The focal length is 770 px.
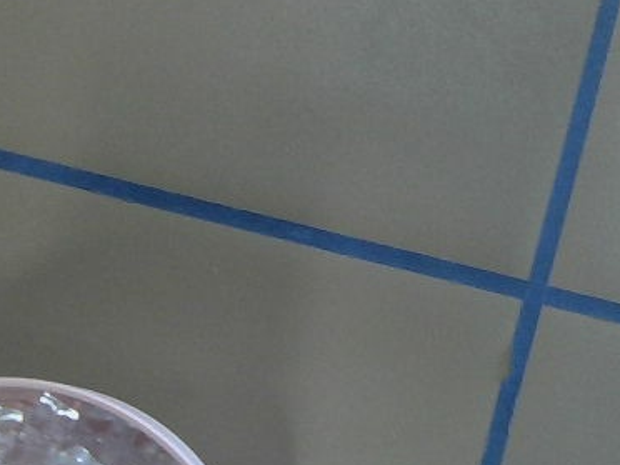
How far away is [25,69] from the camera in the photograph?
0.406 m

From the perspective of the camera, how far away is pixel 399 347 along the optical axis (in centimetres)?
38.6

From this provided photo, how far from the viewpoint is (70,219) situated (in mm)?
400

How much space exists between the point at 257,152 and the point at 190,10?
0.081 m

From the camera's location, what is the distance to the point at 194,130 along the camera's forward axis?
399 millimetres

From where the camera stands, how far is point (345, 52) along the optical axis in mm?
397

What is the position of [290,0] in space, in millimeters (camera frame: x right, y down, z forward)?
(-10, -119, 400)

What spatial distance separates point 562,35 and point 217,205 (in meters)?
0.196

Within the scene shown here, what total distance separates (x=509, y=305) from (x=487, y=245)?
0.106ft

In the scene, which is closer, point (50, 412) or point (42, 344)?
point (50, 412)

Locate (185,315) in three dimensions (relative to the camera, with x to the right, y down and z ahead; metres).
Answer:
(-0.063, 0.042, 0.393)

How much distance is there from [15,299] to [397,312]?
0.195 m

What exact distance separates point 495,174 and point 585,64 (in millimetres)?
72

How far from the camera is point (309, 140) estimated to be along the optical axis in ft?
1.297

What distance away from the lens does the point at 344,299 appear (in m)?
0.389

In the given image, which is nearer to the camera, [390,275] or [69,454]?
[69,454]

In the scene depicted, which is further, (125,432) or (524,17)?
(524,17)

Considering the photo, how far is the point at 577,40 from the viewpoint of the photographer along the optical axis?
0.391 m

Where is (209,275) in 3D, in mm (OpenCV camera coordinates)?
(-51, 22, 394)

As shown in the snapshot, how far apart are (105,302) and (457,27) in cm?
22.8

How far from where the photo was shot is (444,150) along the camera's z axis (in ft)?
1.283
